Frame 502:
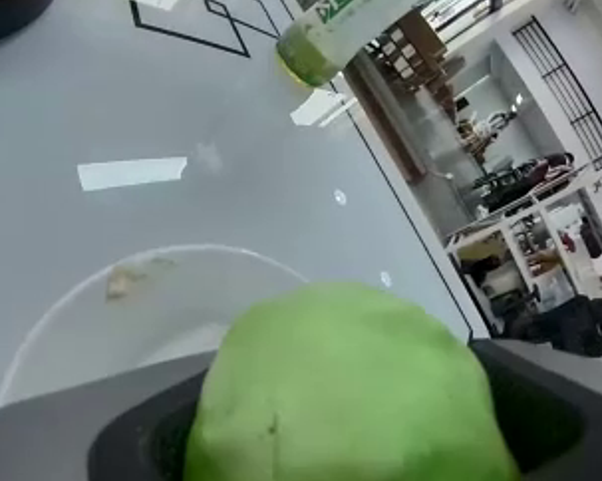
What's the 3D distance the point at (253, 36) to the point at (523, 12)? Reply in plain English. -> I get 7.5 metres.
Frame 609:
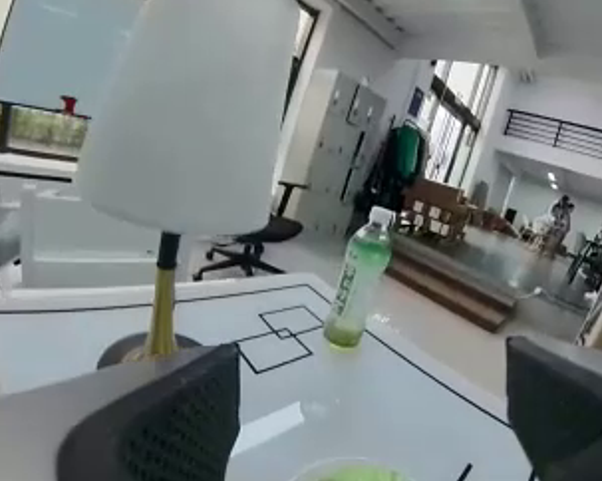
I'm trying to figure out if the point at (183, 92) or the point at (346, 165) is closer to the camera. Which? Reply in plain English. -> I'd say the point at (183, 92).
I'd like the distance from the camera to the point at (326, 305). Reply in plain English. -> Looks like 0.6 metres.
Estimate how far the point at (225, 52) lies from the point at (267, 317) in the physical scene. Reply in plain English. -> ~0.4 metres
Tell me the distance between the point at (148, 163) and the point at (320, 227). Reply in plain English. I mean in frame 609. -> Straight line: 3.3 metres.
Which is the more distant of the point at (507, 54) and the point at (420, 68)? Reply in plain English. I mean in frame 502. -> The point at (507, 54) is further away.
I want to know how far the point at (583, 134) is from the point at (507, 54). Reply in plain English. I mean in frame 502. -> Close to 2.4 metres.
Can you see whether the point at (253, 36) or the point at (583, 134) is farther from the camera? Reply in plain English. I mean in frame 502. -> That's the point at (583, 134).
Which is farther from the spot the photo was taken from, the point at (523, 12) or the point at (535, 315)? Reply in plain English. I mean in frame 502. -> the point at (523, 12)
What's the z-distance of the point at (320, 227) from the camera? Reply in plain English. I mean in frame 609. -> 3.5 metres from the camera.
